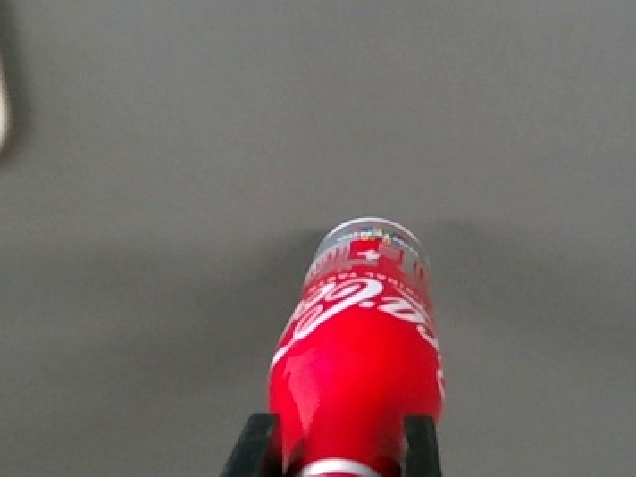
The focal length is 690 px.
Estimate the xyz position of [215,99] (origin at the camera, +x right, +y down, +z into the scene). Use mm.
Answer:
(-51, -71, 351)

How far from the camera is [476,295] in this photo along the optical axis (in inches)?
14.51

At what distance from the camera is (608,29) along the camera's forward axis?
1.086 ft

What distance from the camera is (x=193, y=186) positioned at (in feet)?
1.189

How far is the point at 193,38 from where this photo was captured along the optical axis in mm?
344

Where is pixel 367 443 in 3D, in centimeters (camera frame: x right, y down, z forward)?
(1.0, 4.2, 14.2)

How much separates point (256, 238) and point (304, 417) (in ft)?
0.721

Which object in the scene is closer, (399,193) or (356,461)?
(356,461)

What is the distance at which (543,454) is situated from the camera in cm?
39.0

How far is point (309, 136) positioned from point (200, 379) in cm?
14.7

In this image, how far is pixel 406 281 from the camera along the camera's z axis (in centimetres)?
20.9

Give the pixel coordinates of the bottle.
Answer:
(356, 342)

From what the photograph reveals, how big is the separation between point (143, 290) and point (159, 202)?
49 mm

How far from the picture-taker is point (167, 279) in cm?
37.5

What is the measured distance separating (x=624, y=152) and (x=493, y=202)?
73 millimetres

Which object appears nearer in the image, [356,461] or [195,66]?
[356,461]

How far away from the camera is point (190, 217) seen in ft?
1.202

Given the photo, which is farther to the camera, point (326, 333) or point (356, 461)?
point (326, 333)
